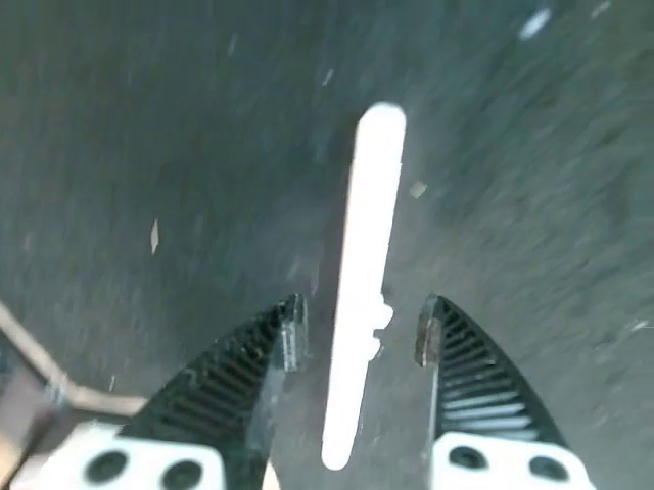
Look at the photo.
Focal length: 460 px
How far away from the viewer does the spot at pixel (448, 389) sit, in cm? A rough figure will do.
9

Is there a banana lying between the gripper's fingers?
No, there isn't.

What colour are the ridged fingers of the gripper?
The ridged gripper fingers are black.

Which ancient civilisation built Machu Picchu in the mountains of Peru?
Machu Picchu was built by the Inca.

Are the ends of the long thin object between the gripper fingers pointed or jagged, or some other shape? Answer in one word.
Rounded

